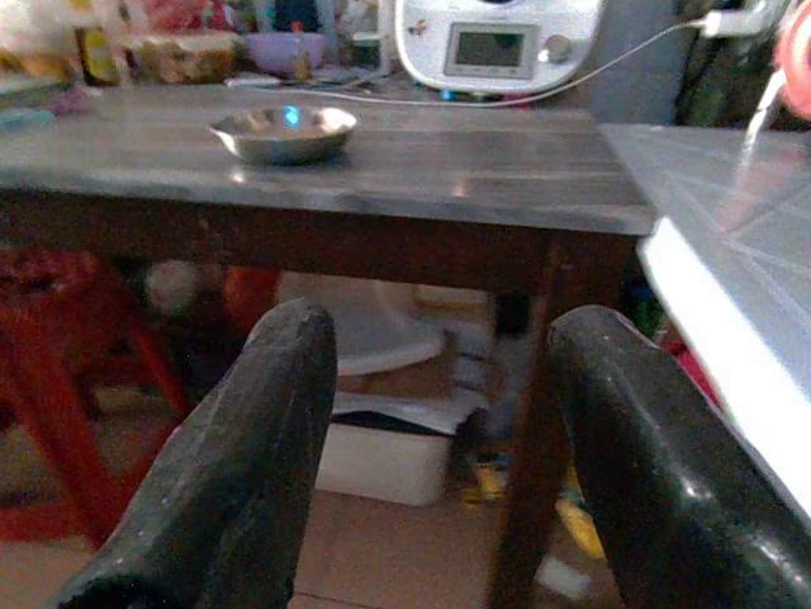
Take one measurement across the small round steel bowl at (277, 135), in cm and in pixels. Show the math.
Actual size ≈ 11.0 cm
Edges: (217, 135), (349, 135)
Size in the image = 349 − 217 = 132 px
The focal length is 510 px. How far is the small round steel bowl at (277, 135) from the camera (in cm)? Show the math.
Depth = focal length × actual size / size in the image = 510 × 11.0 / 132 = 42.5 cm
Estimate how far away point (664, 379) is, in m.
0.07
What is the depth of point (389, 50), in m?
0.85
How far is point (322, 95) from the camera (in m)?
0.71
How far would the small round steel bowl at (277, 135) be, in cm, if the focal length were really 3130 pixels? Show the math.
Depth = focal length × actual size / size in the image = 3130 × 11.0 / 132 = 260.8 cm
